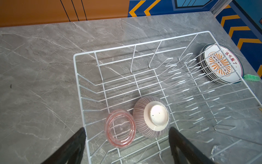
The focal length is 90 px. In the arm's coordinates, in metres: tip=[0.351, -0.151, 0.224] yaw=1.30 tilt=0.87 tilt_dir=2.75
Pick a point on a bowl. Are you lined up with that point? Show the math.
Bowl: pixel (151, 116)
Spot straight below the gripper: (117, 125)
Offset right in the image ~ 0.081 m
Offset up in the image ~ 0.022 m
Image right, in the arm's axes = (cos(yaw), sin(yaw)) = (cos(1.30), sin(1.30)) = (0.267, 0.964)
Image up, in the arm's axes = (-sin(yaw), cos(yaw)) = (-0.964, 0.267)
Move = offset right * image right + offset up * image up = 0.081 * (0.267, 0.964) + 0.022 * (-0.964, 0.267) = (0.000, 0.084) m
Target = tip + move = (0.351, -0.151) + (0.000, 0.084) = (0.351, -0.067) m
Length of the move = sqrt(0.000**2 + 0.084**2) = 0.084 m
Lined up (within 0.02 m)? 0.084 >= 0.02, so no
